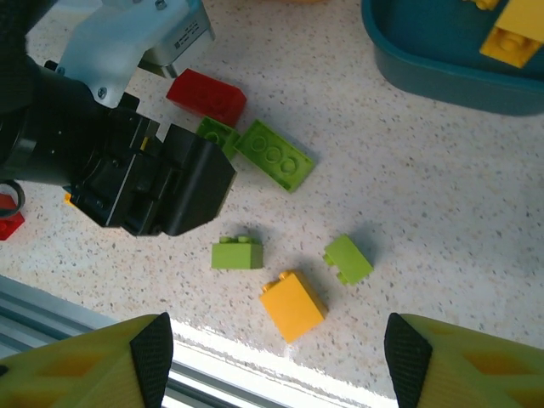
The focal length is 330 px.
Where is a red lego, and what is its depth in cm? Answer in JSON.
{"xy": [199, 93], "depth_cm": 28.6}
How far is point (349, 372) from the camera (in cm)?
24.5
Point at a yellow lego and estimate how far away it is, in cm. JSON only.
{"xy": [291, 302], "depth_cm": 23.1}
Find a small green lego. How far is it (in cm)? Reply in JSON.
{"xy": [261, 144], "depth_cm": 27.7}
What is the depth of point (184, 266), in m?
0.29
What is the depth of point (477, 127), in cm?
24.6
